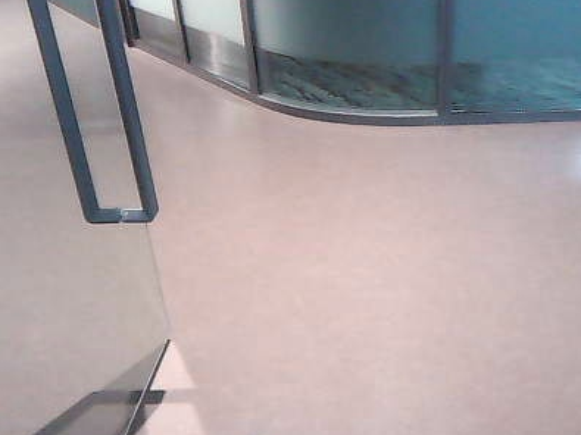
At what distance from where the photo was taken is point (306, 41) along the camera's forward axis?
2.765m

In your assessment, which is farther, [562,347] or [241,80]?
[241,80]

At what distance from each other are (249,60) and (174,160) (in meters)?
0.745

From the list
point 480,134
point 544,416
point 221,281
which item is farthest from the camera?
point 480,134

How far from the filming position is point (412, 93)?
2728mm

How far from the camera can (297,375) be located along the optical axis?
1399 millimetres

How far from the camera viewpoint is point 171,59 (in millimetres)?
3811

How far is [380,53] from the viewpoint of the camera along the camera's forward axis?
2.680m

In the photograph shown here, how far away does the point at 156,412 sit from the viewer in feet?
4.440

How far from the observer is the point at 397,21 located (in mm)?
2588

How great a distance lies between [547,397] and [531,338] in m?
0.189

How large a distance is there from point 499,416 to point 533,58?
1761mm

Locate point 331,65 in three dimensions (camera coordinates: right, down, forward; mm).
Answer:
(173, -637, 2789)

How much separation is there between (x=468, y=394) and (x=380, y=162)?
4.008 feet

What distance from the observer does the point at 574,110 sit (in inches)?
104.15

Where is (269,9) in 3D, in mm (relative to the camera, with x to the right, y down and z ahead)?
(-84, -869, 2810)

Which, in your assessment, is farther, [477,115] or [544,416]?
[477,115]

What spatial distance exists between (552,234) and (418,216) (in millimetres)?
386

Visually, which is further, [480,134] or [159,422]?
[480,134]

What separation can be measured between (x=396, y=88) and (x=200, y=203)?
1.029 meters

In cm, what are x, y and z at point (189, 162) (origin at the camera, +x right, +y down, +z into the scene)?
(-37.5, -20.5, 251.2)

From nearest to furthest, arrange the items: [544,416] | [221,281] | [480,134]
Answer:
[544,416], [221,281], [480,134]

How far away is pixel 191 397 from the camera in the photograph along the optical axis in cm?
138.3
